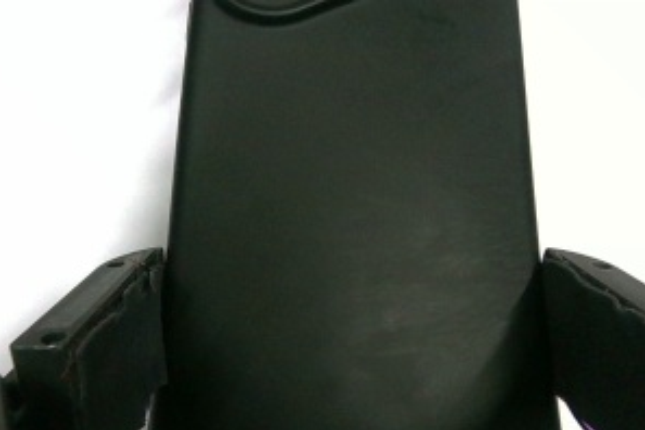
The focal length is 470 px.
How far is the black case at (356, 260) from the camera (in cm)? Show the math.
Real size: about 7.3 cm
Edges: (168, 260), (537, 260)
Size in the image = 537 - 168 = 369 px
Depth = focal length * real size / size in the image = 470 * 7.3 / 369 = 9.3 cm
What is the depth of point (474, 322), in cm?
8.8
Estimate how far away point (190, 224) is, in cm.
9.5
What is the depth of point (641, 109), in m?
0.166
